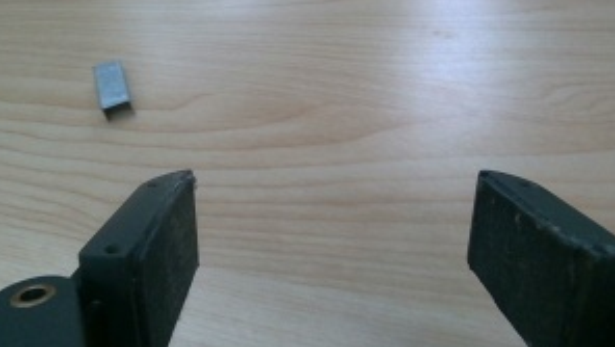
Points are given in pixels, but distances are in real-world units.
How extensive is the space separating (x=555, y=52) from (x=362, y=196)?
12.4 centimetres

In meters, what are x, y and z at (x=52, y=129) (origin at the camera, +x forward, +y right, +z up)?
(0.197, -0.112, 0.019)

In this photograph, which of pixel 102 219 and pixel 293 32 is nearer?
pixel 102 219

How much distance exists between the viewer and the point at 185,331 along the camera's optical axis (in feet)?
0.43

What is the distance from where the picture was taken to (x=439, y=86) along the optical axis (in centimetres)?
19.9

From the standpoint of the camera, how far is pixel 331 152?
17.7cm

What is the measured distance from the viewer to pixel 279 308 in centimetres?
13.4

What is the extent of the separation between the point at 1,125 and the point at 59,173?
52 mm

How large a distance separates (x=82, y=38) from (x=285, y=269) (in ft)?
0.62

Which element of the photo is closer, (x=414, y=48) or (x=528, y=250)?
(x=528, y=250)

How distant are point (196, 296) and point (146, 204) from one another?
0.07 meters

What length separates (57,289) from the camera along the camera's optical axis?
65mm

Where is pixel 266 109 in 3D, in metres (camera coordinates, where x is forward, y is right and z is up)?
(0.196, -0.018, 0.028)

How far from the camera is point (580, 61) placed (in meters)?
0.20

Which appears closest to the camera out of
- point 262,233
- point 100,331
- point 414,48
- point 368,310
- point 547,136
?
point 100,331

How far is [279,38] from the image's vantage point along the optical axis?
9.22 inches

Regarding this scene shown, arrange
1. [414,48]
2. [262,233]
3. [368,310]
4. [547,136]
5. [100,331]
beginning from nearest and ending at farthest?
1. [100,331]
2. [368,310]
3. [262,233]
4. [547,136]
5. [414,48]

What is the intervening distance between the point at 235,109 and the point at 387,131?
0.218 feet

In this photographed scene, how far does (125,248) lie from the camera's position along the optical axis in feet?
0.22

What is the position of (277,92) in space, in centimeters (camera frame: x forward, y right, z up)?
(20.4, -1.4, 3.6)

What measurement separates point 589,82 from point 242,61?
0.15 metres

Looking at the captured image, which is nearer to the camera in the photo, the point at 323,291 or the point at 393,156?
the point at 323,291

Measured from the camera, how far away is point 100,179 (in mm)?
174
